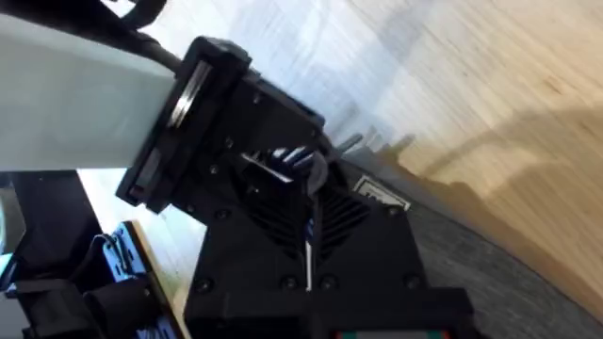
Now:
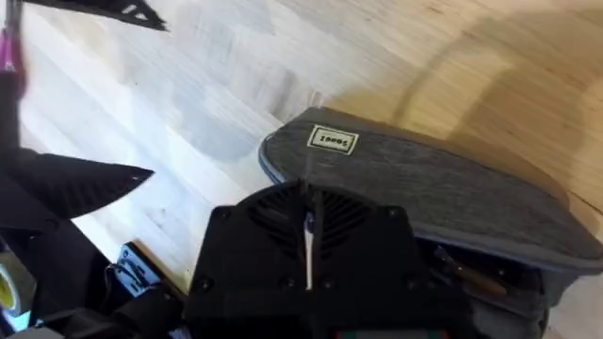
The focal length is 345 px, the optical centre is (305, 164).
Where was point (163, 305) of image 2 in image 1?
[140, 301]
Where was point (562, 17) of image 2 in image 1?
out of view
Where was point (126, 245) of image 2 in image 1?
[124, 223]
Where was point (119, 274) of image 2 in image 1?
[107, 248]
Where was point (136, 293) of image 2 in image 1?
[117, 276]
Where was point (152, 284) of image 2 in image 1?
[136, 274]
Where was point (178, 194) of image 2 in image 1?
hidden
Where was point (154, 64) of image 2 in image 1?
hidden
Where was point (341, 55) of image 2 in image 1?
[420, 103]
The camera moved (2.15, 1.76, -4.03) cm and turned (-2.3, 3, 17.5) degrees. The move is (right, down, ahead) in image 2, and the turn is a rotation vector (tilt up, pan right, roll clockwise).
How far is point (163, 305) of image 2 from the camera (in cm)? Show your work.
In image 1: (140, 301)
Lens distortion: small
Corrected for the turn = (140, 301) rotated by (2.3, -3, -17.5) degrees = (168, 334)
Shift in y = 334 - 305 = 29 px
Pixels from centre = 334 - 164 = 170 px
Depth = (focal length * move down - pixels from centre * move ahead) / shift = (345 * 1.76 - 170 * (-4.03)) / 29 = (607.2 - (-685.1)) / 29 = 1292.3 / 29 = 44.6 cm
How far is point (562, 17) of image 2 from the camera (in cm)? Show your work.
In image 1: out of view, so can't triangulate
Depth ≈ 22.3 cm
